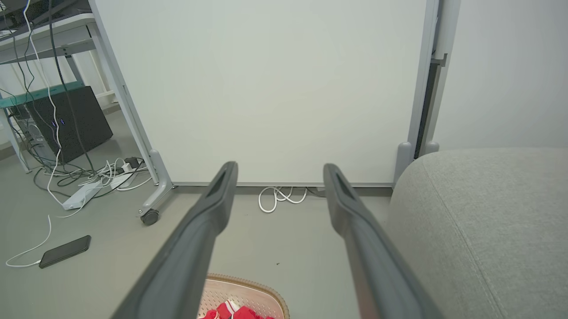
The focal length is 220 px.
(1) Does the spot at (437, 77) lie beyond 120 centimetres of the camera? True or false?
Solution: False.
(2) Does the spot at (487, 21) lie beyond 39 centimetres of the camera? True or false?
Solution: True.
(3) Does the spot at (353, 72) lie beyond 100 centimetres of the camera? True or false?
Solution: False.
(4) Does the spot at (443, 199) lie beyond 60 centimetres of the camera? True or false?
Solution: False.
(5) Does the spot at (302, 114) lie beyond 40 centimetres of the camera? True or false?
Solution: True.
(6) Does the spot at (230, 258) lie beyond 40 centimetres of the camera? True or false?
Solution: True.
